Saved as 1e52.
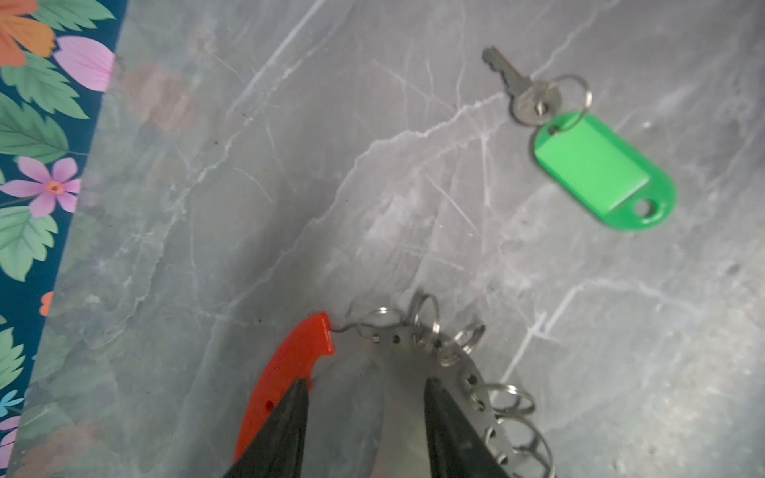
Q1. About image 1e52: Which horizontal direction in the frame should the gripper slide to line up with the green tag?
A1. right

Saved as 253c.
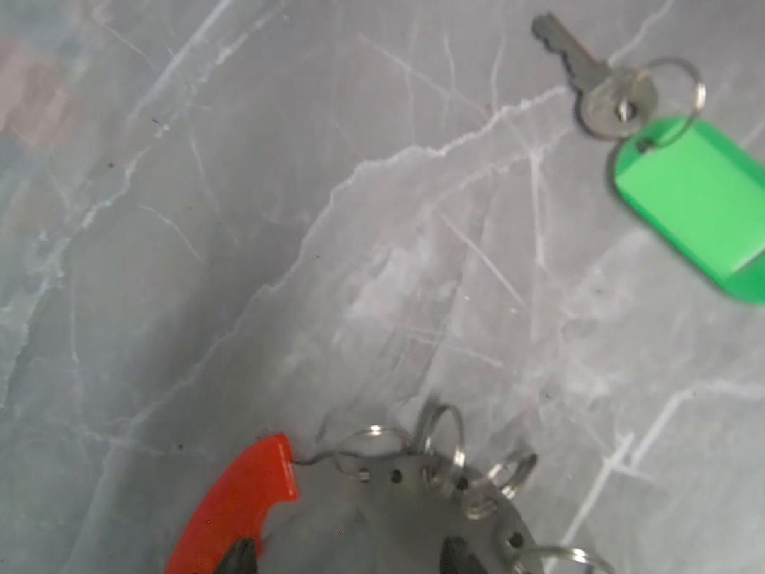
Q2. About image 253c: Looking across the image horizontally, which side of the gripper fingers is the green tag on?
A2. right

